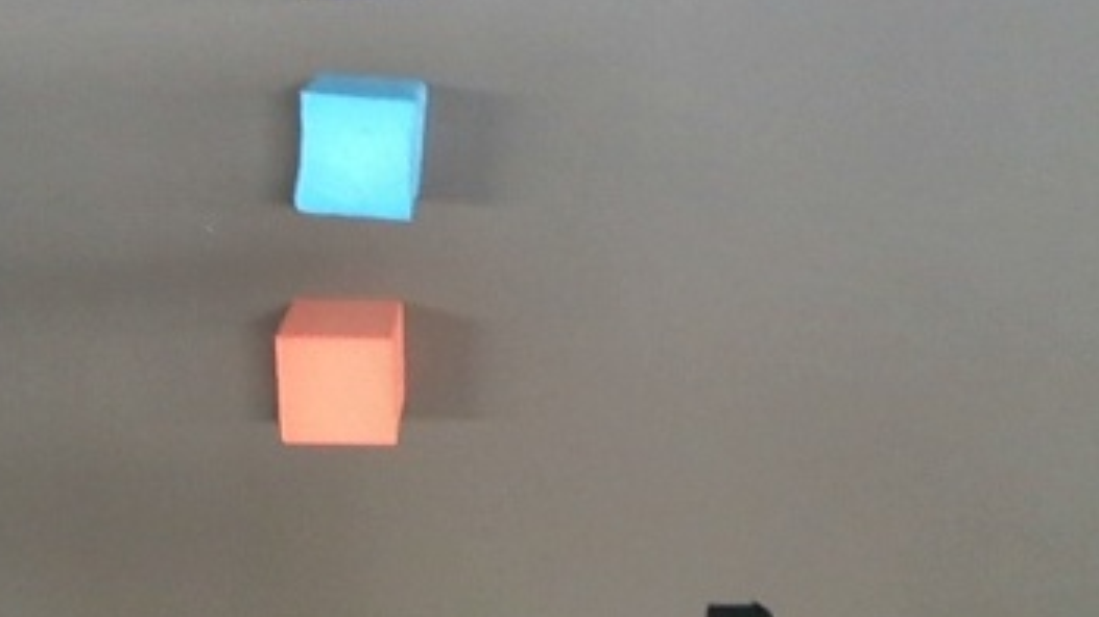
Question: how far away is the orange block @ (336,346) from the blue block @ (355,120)
(Unit: cm) Leave out the unit.
Answer: 11.9

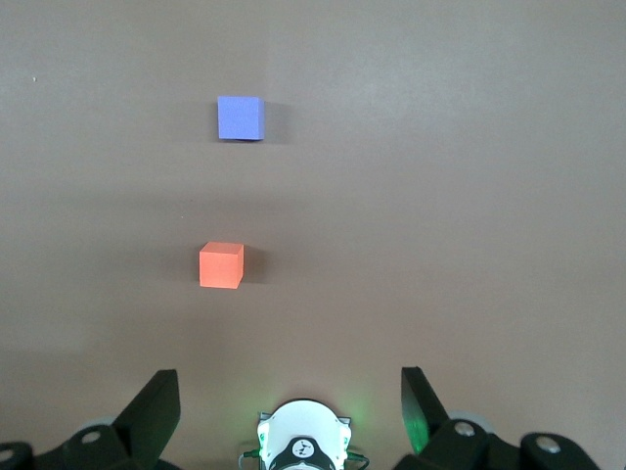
Question: how far away is the blue block @ (240,113) from the orange block @ (220,258)
(Unit: cm) Leave out the unit.
Answer: 22.9

